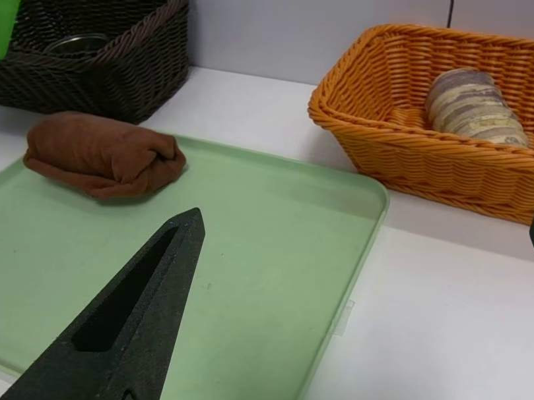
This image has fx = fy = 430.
For the brown cloth, the width is 74 mm.
Looking through the camera, the brown cloth is about 366 mm away.
Judging from the image, the brown cloth is about 137 mm long.
